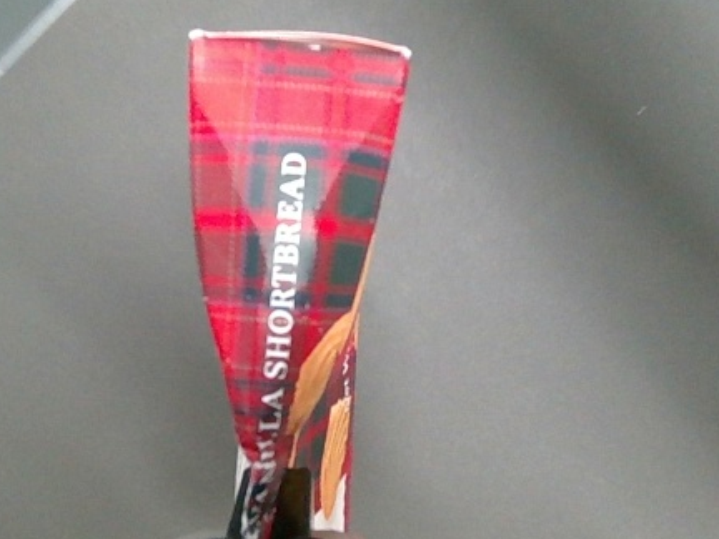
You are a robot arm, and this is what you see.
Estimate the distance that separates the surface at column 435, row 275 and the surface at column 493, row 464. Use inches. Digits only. 5.7
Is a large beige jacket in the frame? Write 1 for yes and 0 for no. 0
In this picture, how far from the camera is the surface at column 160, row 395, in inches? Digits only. 18.0
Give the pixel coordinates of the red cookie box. column 297, row 267
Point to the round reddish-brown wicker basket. no round reddish-brown wicker basket in this image
